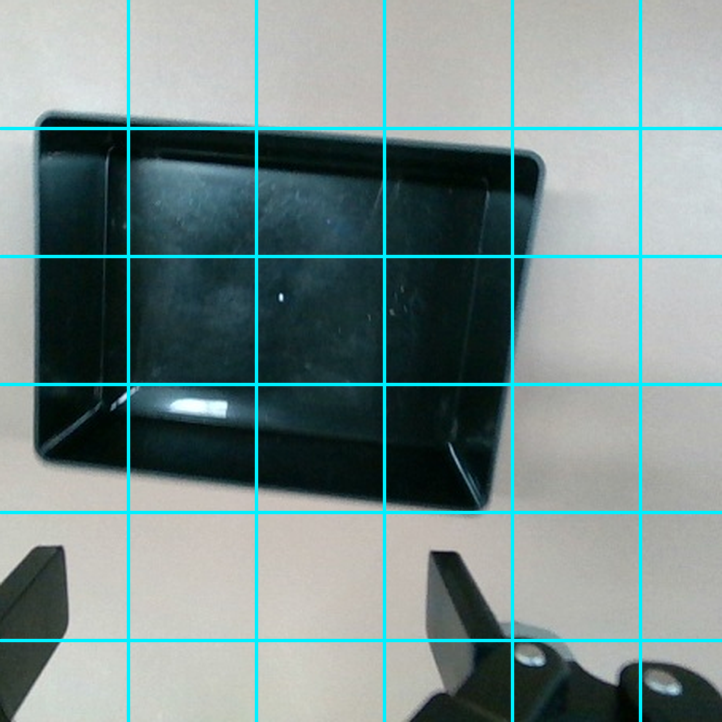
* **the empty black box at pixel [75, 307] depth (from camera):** 47.6 centimeters
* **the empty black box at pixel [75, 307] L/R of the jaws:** left
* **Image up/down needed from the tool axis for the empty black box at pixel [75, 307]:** up
